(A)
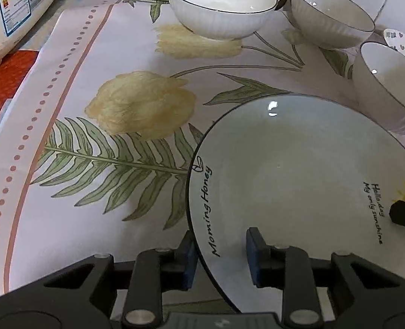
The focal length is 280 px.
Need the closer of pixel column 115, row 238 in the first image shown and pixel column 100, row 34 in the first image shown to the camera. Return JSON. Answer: {"value": "pixel column 115, row 238 in the first image shown"}
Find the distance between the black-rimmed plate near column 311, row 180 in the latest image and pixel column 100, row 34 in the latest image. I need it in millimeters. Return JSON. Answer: {"value_mm": 259}
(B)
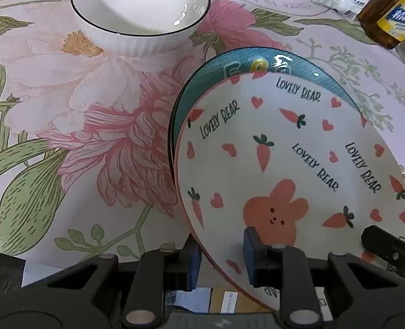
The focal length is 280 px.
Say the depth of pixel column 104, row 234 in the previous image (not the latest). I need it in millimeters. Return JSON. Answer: {"value_mm": 173}
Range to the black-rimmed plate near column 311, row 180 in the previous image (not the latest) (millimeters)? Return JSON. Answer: {"value_mm": 198}
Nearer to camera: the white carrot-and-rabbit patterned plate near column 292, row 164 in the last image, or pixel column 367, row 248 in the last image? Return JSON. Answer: {"value": "pixel column 367, row 248 in the last image"}
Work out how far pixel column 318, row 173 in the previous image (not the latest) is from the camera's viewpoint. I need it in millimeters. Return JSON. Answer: {"value_mm": 200}
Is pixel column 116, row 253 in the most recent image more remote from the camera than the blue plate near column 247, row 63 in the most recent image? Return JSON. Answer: {"value": false}
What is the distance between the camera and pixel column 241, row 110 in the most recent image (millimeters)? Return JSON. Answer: {"value_mm": 208}
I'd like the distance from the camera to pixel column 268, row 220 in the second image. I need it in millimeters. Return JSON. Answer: {"value_mm": 181}
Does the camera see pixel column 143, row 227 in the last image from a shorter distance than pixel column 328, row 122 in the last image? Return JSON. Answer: {"value": true}
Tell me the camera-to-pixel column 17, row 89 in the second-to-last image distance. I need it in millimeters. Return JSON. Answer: {"value_mm": 224}
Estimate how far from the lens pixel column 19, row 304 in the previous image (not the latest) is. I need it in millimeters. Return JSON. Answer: {"value_mm": 58}
